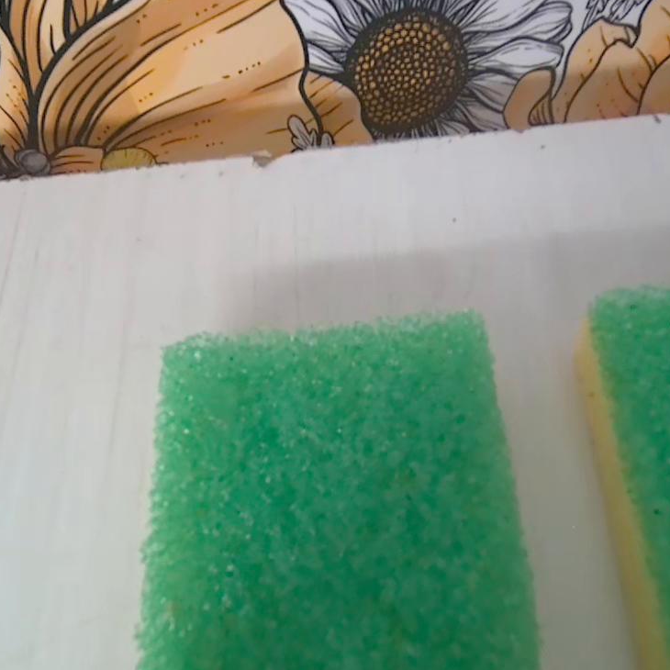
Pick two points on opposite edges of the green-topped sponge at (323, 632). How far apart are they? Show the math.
Actual size ≈ 6.5 cm
Opposite edges: (139, 632), (538, 632)
Apparent size = 538 − 139 = 399 px
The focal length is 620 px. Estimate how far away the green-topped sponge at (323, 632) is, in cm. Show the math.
Depth = focal length × actual size ÷ apparent size = 620 × 6.5 ÷ 399 = 10.1 cm
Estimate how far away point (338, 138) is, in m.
0.296
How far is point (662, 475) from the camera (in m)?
0.110
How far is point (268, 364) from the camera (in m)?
0.122
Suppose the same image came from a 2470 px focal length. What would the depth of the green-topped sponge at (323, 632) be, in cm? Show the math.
Depth = focal length × actual size ÷ apparent size = 2470 × 6.5 ÷ 399 = 40.2 cm
